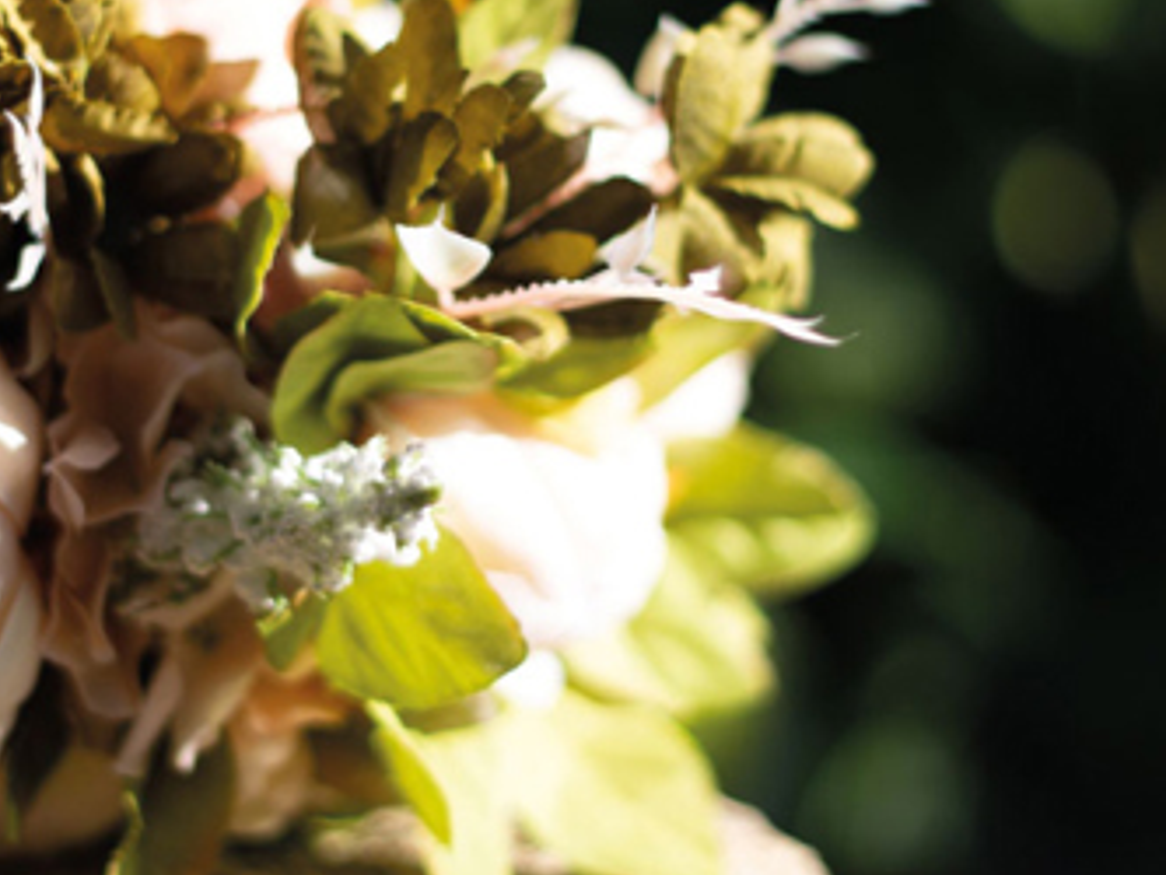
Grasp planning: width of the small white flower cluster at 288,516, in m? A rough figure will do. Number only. 0.02
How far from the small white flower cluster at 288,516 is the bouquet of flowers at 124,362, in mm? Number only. 56
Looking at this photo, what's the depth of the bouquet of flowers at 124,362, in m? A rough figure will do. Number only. 0.46
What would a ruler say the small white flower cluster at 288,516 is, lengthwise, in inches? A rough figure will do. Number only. 2
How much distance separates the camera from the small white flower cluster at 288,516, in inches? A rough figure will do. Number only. 16
